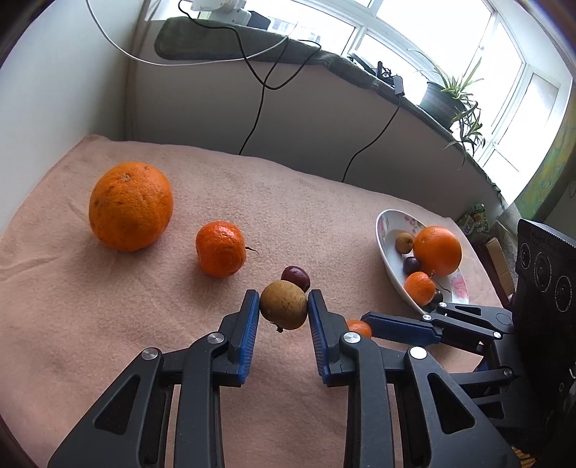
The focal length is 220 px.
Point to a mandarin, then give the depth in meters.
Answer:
(220,248), 0.142 meters

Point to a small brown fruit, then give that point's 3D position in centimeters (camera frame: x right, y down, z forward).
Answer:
(283, 305), at (0.0, 3.5, 11.3)

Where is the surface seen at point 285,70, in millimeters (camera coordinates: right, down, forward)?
(3, -296, 305)

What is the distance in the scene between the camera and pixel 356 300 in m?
0.193

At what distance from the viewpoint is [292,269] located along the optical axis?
16.9 cm

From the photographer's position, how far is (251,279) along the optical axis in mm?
171

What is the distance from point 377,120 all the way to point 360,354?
0.477 metres

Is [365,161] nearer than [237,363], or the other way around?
[237,363]

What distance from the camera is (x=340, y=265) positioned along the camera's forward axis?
0.214 meters

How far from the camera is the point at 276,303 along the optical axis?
0.114 m

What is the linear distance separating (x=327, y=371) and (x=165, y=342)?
0.103 m

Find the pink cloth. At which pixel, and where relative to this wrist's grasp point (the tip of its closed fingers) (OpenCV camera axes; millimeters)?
(306, 202), offset (28, -80, 136)

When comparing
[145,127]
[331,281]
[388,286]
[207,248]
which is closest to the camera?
[207,248]

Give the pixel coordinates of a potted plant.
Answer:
(450, 97)

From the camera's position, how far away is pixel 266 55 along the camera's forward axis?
0.279m

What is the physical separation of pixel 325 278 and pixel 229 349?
0.138 metres

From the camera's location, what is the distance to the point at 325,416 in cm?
11.1

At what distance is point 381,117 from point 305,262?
392 mm

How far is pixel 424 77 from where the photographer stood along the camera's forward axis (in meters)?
0.903

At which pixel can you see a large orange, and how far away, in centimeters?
[130, 205], 11.9 centimeters

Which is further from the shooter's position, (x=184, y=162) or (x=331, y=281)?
(x=184, y=162)

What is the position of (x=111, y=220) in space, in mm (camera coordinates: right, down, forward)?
(-114, -12, 114)
